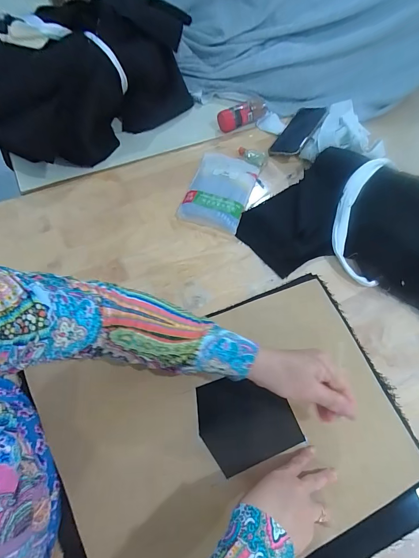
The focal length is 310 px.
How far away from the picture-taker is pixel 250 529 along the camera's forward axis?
0.24 m

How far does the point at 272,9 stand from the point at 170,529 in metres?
0.95

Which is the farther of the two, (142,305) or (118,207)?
(118,207)

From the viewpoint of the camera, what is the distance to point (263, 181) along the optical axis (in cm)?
62.4

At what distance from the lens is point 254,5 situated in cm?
70.8

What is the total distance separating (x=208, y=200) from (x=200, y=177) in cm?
6.5

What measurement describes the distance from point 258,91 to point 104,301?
2.127 ft

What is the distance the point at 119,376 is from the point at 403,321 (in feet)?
1.45

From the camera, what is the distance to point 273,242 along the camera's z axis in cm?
54.4

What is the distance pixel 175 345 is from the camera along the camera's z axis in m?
0.36

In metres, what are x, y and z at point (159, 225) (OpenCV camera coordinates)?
(-0.085, -0.091, 0.585)

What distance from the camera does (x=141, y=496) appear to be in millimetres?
351

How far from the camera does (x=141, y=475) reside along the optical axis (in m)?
0.36

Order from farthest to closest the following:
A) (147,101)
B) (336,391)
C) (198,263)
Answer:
(147,101)
(198,263)
(336,391)

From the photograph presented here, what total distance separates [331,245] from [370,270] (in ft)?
0.25

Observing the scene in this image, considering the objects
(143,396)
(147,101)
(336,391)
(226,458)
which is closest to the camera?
(336,391)

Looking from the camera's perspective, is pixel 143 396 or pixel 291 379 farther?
pixel 143 396

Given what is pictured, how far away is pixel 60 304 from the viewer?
303 millimetres

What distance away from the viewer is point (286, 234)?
0.54m

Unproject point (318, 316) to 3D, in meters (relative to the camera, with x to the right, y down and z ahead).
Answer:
(0.168, 0.060, 0.455)

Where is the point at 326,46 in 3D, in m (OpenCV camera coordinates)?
(0.260, -0.495, 0.695)

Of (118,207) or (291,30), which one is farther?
(291,30)

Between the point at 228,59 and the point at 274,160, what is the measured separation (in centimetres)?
27.0
